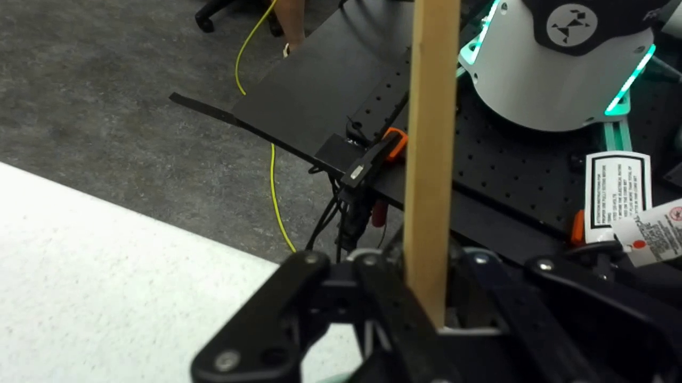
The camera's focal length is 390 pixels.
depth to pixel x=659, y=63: 42.0 centimetres.
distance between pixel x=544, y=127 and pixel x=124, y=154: 140.2 centimetres.
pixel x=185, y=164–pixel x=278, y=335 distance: 140.6 centimetres.
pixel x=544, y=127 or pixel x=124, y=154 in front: Pixel x=544, y=127.
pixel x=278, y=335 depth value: 8.8 centimetres.
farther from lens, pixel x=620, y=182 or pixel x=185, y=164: Pixel x=185, y=164.
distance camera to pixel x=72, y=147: 141.2 centimetres.
